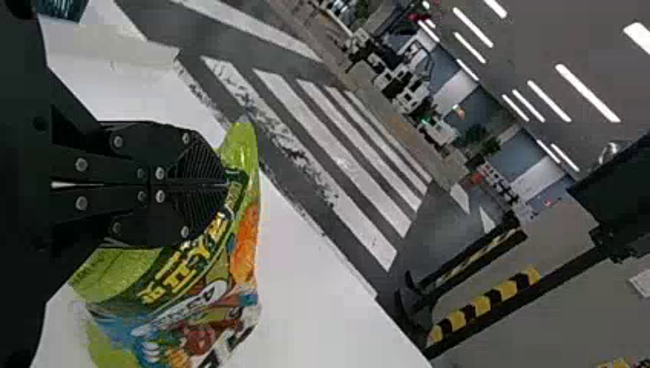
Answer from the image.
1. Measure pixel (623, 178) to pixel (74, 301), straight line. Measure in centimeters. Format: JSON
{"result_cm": 156}
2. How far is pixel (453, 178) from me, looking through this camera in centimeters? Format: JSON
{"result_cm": 626}
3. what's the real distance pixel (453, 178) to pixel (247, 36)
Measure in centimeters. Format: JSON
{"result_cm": 434}
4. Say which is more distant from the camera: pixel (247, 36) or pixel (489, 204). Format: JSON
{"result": "pixel (489, 204)"}
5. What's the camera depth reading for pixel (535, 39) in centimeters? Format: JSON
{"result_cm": 507}
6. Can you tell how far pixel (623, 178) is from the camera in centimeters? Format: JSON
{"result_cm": 118}
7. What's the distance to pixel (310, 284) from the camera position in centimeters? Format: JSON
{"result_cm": 52}
